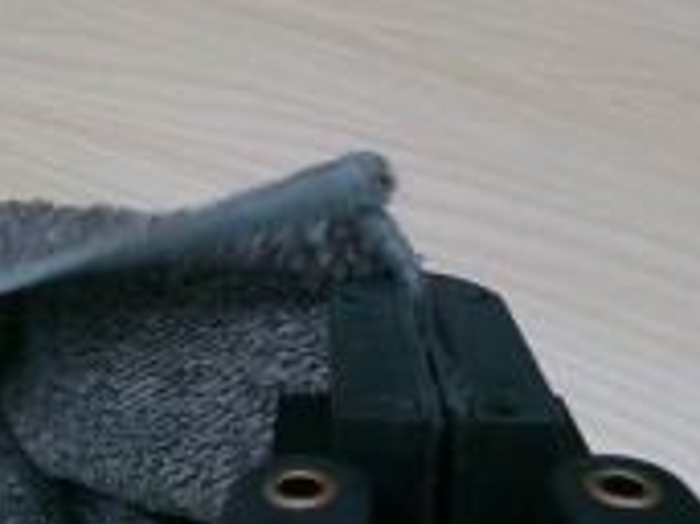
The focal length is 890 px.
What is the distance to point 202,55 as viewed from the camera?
365 mm

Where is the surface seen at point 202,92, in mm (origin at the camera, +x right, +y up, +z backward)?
(-58, 66, -350)

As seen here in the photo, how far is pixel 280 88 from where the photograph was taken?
1.147ft

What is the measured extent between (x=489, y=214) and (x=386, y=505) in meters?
0.227

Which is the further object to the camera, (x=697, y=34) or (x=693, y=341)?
(x=697, y=34)

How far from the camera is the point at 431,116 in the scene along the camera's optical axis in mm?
335

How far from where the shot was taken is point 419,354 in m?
0.095

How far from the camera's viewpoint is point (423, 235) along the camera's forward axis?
0.296 m

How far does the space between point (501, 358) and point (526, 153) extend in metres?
0.238

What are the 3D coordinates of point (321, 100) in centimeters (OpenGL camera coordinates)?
(-1.1, 6.2, -34.4)

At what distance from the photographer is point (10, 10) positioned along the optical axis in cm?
39.3

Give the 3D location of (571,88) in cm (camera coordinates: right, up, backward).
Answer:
(8.4, 6.6, -34.3)

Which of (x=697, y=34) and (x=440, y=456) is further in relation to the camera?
(x=697, y=34)

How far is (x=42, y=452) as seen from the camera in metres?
0.212

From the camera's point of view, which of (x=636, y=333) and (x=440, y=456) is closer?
(x=440, y=456)

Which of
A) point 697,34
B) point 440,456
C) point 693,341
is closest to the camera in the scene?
point 440,456

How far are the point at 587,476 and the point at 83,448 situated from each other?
15.6 cm

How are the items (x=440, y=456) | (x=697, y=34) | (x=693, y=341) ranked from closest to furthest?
(x=440, y=456)
(x=693, y=341)
(x=697, y=34)

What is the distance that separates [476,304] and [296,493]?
0.045m

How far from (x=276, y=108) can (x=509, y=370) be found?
0.265 metres

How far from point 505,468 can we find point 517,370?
12mm

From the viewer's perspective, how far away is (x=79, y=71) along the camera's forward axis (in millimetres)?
361

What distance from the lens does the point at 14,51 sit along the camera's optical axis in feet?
1.223
